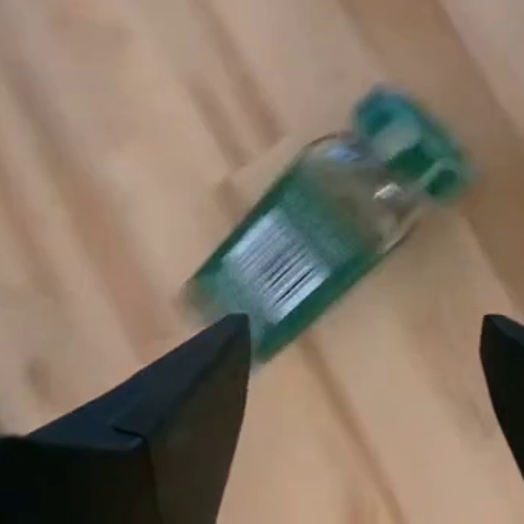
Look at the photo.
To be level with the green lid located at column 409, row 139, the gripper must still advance 2.2 inches.
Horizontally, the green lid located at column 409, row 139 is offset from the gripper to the right.
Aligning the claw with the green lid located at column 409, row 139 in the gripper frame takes 0.6 inches to the right and 1.3 inches up.
